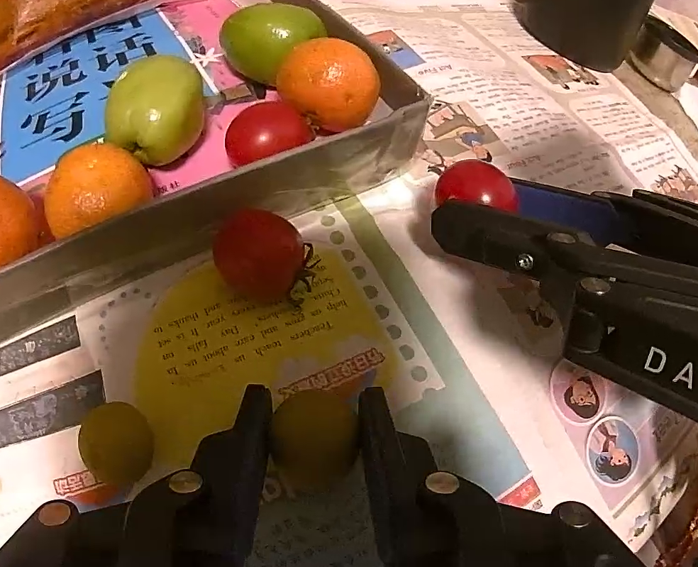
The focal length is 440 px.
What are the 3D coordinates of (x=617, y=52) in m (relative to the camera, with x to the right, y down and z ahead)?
(0.222, -0.186, 0.271)

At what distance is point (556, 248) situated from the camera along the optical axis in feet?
0.35

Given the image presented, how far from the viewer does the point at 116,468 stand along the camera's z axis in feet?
0.33

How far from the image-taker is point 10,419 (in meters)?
0.11

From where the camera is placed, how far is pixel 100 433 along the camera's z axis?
10.1 cm

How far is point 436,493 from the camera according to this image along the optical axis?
75 mm

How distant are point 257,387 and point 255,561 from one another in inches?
2.05

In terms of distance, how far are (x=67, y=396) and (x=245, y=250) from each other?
0.08 meters

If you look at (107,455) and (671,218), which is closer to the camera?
(107,455)

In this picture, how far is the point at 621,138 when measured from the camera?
0.777 ft

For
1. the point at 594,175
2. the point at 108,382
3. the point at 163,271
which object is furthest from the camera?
the point at 594,175

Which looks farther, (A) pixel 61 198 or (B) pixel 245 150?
(B) pixel 245 150

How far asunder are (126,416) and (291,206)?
0.300 ft

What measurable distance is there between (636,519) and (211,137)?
23.0 cm

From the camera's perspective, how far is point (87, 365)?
0.13m

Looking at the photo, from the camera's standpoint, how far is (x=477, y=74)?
0.24m

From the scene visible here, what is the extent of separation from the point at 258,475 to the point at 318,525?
0.04m

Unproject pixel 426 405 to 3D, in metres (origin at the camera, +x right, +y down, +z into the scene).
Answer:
(0.025, 0.039, 0.137)

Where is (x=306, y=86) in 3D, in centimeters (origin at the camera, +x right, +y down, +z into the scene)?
(-1.5, -7.3, 15.1)

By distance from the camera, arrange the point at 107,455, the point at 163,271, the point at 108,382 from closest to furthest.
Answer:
the point at 107,455 → the point at 108,382 → the point at 163,271

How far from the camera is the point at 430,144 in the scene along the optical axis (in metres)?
0.20

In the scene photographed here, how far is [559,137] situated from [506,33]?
0.13 meters

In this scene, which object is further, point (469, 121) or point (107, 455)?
point (469, 121)
